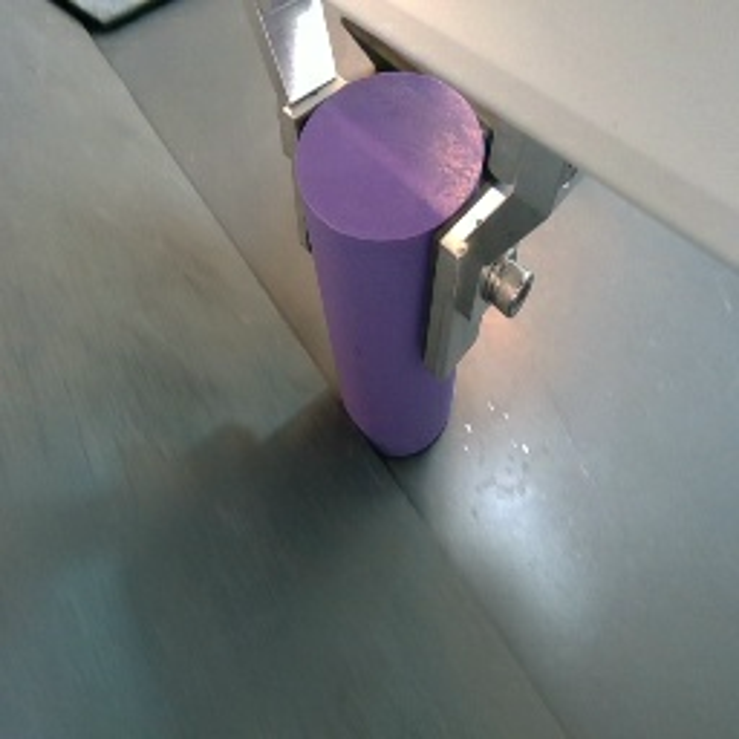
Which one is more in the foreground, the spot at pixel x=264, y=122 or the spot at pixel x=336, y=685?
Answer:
the spot at pixel x=336, y=685
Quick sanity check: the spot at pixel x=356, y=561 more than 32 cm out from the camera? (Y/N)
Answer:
N
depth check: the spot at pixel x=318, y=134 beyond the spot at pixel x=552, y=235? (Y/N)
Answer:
N
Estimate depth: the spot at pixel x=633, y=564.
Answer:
17.0 cm
